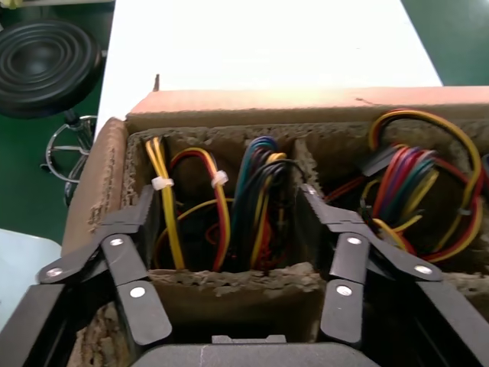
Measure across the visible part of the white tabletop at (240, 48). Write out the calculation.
True size ≈ 61.7 cm
Endpoints: (106, 67), (412, 24)
Size in pixels = √((412 − 106)² + (67 − 24)²) = 309 px
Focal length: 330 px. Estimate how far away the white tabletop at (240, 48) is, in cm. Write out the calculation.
Distance from the camera = focal length × true size ÷ size in pixels = 330 × 61.7 ÷ 309 = 65.9 cm
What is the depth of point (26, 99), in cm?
79.3
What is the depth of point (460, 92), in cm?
20.2
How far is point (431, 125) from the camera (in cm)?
19.2
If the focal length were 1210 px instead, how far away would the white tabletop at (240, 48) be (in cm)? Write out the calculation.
Distance from the camera = focal length × true size ÷ size in pixels = 1210 × 61.7 ÷ 309 = 241.6 cm
